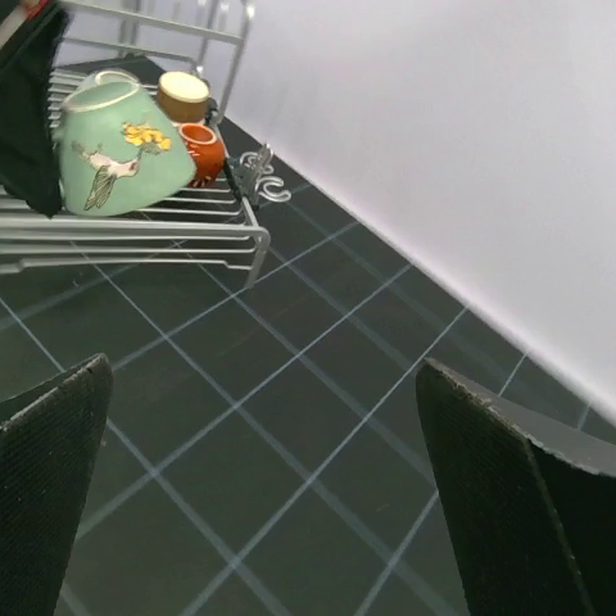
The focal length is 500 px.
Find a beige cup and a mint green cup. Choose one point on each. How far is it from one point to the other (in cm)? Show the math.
Beige cup: pixel (182, 93), depth ≈ 65.0 cm
Mint green cup: pixel (116, 148), depth ≈ 30.7 cm
Difference in the image plane ≈ 18.2 cm
Depth difference = 65.0 − 30.7 = 34.3 cm
Straight-line distance = √(difference in the image plane² + depth difference²) = √(18.2² + 34.3²) = 38.8 cm
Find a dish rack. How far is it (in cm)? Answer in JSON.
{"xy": [116, 234], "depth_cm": 51.8}
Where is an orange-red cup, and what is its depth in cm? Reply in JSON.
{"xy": [200, 145], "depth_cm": 62.1}
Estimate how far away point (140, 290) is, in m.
0.576
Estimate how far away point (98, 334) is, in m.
0.521
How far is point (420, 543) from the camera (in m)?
0.480
